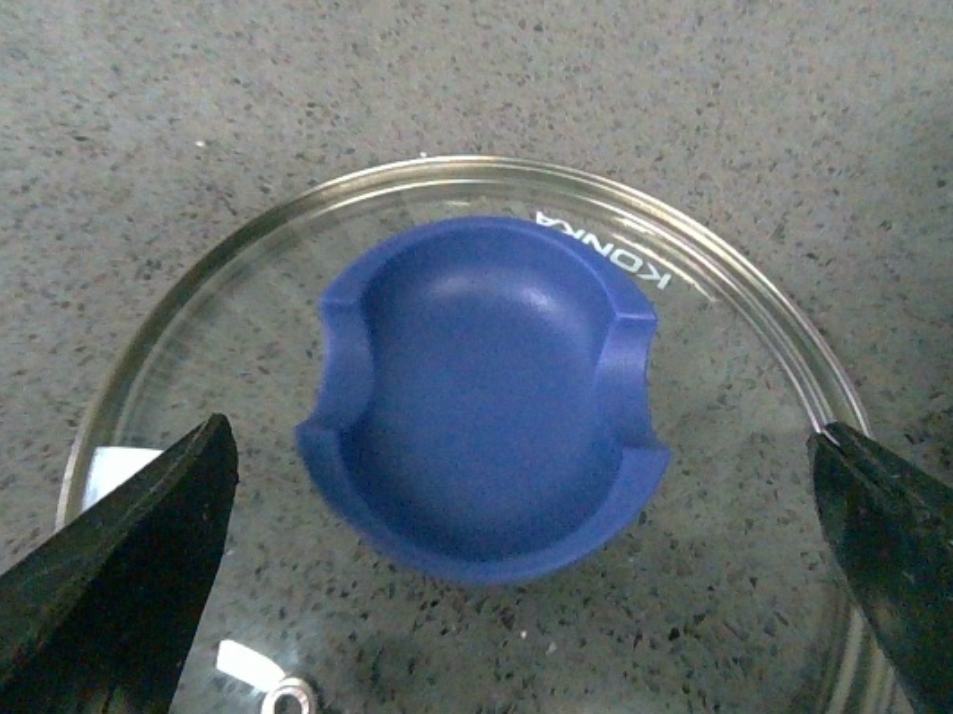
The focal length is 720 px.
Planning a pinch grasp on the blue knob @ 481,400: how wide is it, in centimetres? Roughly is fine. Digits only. 5
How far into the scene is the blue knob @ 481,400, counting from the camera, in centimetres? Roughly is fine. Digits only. 11
